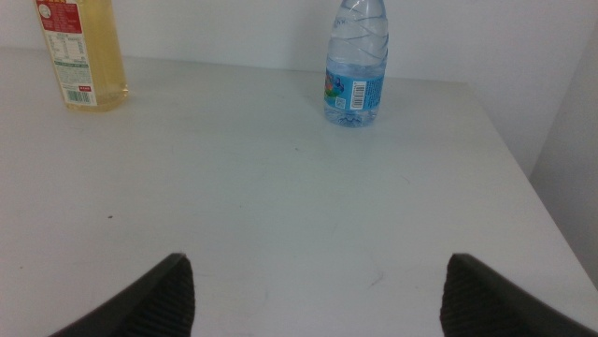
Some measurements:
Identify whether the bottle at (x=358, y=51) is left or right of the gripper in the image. right
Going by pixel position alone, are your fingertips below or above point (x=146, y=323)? above
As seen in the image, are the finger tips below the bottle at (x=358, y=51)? yes
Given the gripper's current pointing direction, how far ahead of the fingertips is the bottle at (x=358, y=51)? roughly 35.4 centimeters
